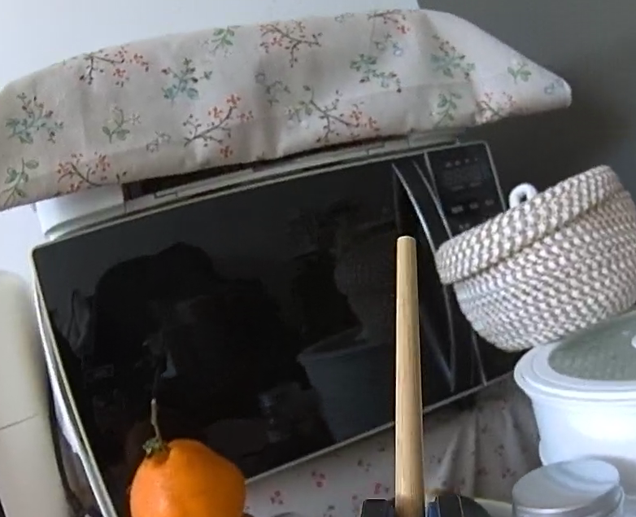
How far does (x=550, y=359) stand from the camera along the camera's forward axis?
385 mm

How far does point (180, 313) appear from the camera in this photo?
1.622ft

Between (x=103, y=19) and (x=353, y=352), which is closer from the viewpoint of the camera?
(x=353, y=352)

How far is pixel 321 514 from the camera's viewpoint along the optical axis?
545 millimetres

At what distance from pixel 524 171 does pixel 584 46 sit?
188 millimetres

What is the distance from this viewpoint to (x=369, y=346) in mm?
555

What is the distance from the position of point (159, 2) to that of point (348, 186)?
1.710 feet

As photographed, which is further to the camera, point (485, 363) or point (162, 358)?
point (485, 363)

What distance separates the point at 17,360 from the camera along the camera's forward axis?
0.537 meters

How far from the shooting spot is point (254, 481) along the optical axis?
20.89 inches

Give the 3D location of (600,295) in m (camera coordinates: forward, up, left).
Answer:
(0.401, -0.023, -0.203)

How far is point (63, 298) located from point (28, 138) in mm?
131

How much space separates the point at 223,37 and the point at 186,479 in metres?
0.366

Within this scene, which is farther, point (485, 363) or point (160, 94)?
point (485, 363)

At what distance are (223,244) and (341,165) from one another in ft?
0.433

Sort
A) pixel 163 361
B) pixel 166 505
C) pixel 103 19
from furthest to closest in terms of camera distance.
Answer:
pixel 103 19
pixel 163 361
pixel 166 505

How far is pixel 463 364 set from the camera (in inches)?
22.63

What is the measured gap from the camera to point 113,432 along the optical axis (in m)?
0.461

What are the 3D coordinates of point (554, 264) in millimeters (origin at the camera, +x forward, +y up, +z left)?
(400, -1, -164)

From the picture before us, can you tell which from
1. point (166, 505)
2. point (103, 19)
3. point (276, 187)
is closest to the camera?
point (166, 505)

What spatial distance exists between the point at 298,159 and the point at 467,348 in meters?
0.245

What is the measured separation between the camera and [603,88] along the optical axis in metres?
0.653

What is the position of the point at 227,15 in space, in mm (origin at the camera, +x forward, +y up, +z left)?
(881, 380, 149)
